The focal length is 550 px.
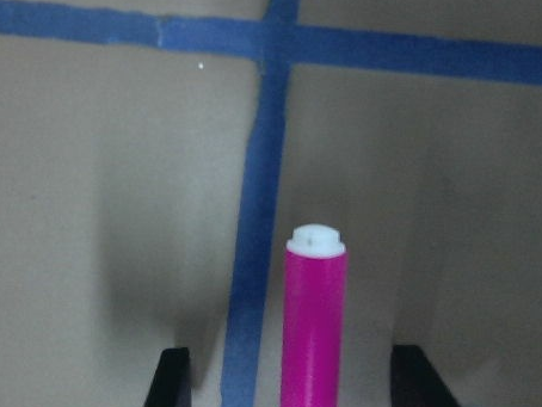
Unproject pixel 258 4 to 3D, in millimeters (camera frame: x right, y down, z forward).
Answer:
(-3, -53, 144)

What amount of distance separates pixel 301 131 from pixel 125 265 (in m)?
0.06

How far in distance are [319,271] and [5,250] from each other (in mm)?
90

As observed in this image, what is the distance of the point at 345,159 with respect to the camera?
15.0 cm

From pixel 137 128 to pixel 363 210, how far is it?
0.07 m

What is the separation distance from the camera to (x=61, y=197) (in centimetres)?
15.4

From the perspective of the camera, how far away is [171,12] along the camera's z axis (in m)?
0.14

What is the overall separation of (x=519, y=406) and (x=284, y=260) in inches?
3.04

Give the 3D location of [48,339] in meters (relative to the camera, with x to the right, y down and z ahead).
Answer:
(-0.065, 0.040, 0.161)

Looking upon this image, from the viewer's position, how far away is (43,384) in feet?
0.54

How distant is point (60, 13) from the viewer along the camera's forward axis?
0.477 ft

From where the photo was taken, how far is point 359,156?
15.0 centimetres

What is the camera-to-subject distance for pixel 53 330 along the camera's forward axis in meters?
0.16

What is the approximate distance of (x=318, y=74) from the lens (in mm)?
146

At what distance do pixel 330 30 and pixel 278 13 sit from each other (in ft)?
0.05

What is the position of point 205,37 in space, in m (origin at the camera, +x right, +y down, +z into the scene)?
(-0.017, -0.044, 0.145)

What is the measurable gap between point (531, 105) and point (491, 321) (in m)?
0.06

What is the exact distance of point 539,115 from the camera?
0.480 ft
